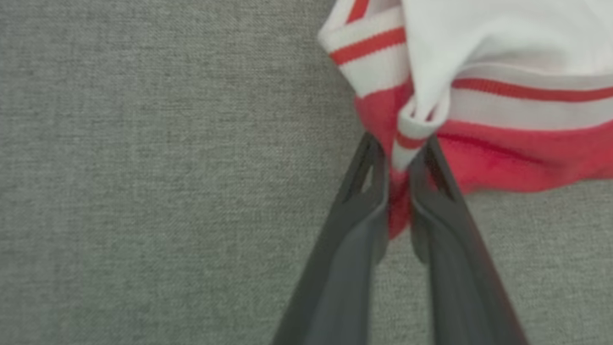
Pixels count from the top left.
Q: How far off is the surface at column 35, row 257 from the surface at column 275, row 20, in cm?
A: 10.4cm
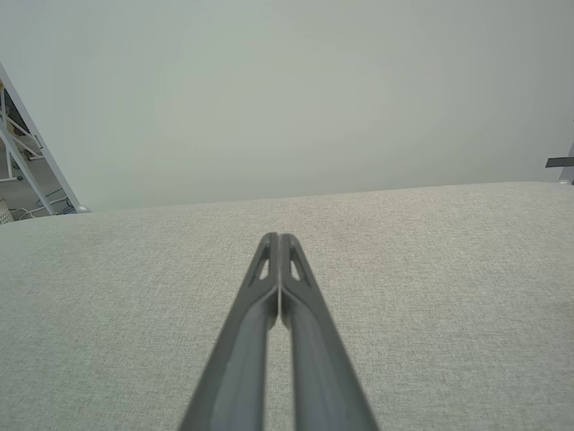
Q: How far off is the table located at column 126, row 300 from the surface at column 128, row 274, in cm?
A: 4.2cm
